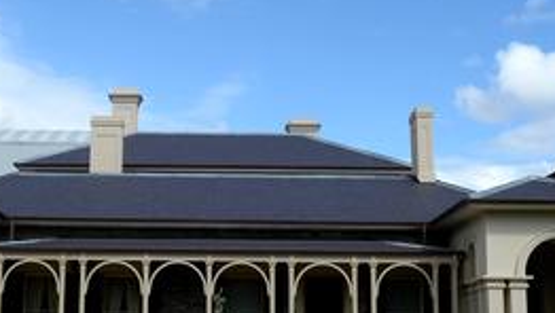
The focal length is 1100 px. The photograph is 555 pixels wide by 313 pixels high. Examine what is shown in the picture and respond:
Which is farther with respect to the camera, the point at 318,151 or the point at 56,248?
the point at 318,151

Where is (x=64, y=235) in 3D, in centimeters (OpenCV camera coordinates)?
(-496, 185, 2551)

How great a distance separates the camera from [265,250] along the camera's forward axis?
2397 centimetres

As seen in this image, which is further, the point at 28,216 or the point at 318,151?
the point at 318,151

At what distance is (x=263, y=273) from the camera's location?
23.5 m

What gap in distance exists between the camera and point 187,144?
30797 mm

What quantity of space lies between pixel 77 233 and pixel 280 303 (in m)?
5.03

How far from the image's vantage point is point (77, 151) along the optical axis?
29.9 m

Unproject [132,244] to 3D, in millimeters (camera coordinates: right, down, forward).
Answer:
(-3157, 1910, 23902)

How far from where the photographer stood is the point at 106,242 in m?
24.0

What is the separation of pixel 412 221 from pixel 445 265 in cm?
126

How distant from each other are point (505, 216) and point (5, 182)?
487 inches

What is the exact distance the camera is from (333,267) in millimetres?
24659

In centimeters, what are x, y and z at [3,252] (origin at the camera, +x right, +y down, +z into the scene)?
(-587, 206, 2338)

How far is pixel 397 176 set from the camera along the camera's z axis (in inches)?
1153

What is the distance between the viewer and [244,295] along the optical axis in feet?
84.8

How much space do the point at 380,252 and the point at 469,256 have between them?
73.8 inches

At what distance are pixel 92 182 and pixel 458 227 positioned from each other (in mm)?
9164

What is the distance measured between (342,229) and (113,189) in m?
5.79

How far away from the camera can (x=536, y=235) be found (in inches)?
888

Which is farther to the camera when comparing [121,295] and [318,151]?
[318,151]
